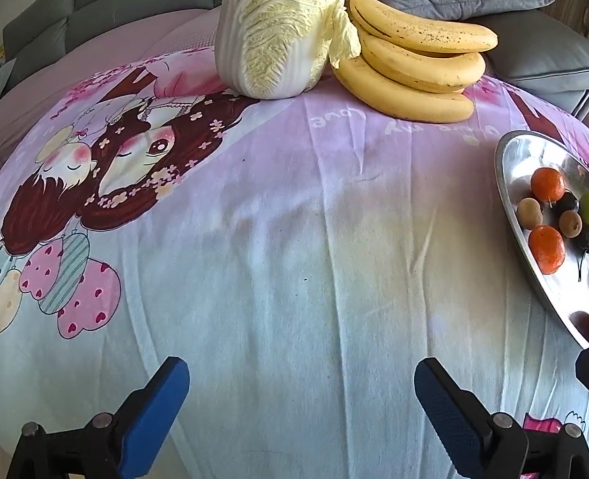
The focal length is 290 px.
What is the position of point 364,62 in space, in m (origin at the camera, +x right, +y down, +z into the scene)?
(0.065, -0.175, 0.236)

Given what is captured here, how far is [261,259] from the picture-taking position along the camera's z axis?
178 millimetres

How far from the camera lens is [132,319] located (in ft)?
0.524

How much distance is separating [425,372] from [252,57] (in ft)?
0.857

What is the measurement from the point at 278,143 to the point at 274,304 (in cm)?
13.8

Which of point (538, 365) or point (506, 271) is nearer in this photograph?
point (538, 365)

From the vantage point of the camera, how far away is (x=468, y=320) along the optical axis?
0.492ft

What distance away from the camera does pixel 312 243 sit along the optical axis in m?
0.183

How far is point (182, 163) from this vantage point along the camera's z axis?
23.1cm

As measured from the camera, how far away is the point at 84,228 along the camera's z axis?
20.4 cm

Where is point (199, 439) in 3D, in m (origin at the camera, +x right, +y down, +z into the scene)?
(-0.053, 0.106, 0.121)

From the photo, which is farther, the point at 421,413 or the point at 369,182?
the point at 369,182

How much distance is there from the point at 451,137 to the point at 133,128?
0.326m

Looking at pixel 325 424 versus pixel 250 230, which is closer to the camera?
pixel 325 424

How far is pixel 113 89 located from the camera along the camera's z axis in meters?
0.334

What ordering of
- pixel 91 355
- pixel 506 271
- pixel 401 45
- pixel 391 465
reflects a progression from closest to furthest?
pixel 391 465, pixel 91 355, pixel 506 271, pixel 401 45

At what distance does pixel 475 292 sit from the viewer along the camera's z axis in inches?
6.28

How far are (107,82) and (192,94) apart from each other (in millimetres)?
229

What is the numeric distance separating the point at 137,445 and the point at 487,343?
18.6cm

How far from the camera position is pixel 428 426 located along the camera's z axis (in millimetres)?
119

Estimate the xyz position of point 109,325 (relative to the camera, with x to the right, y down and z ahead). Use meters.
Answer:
(-0.125, 0.053, 0.157)

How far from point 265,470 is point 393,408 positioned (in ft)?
0.251

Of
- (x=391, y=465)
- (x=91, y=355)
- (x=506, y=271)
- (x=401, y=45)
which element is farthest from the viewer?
(x=401, y=45)
